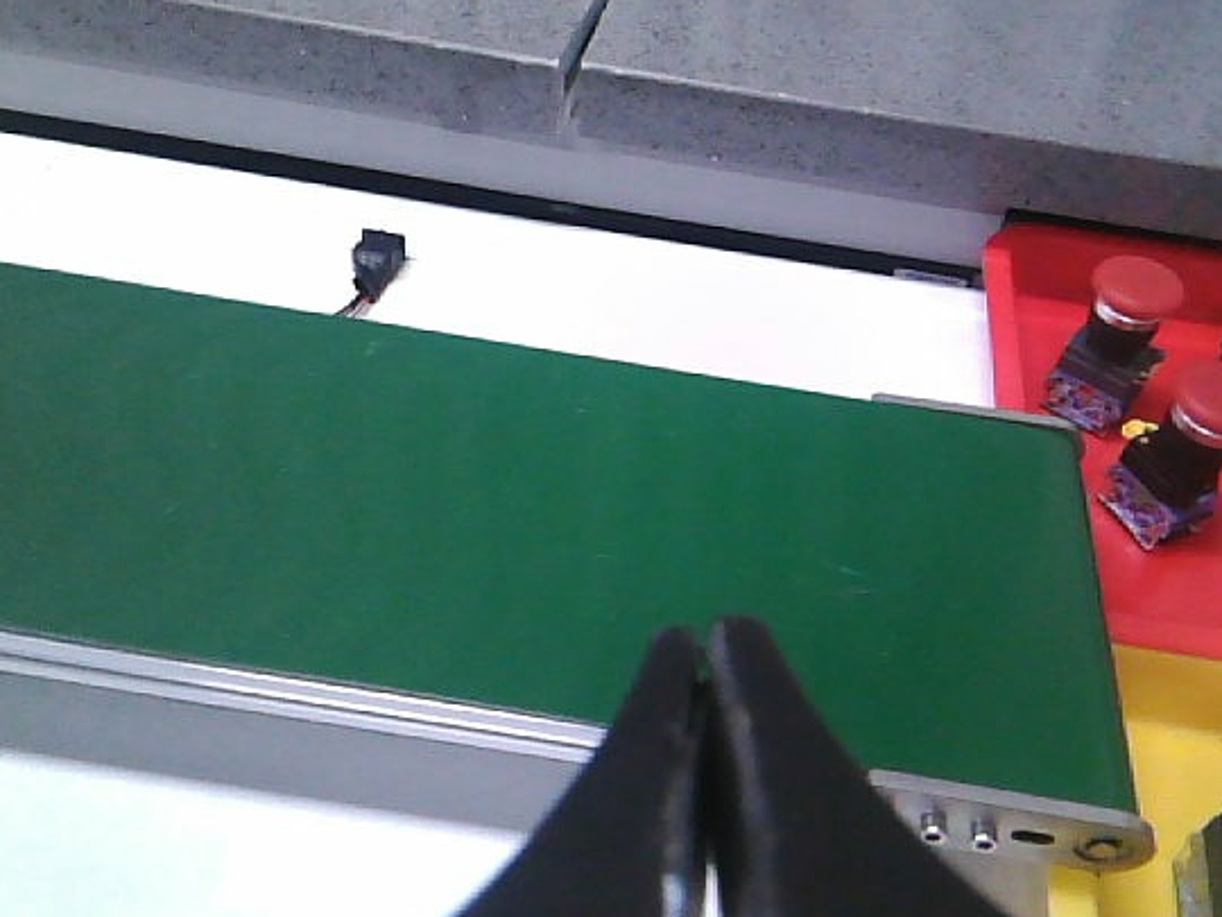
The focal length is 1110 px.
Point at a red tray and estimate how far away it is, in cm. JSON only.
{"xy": [1211, 592], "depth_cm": 45.1}
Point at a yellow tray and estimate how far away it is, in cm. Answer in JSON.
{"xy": [1207, 721], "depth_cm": 40.3}
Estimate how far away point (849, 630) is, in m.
0.342
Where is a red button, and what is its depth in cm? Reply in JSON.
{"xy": [1137, 286], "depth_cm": 46.4}
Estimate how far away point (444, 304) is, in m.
0.538
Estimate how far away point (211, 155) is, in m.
0.598
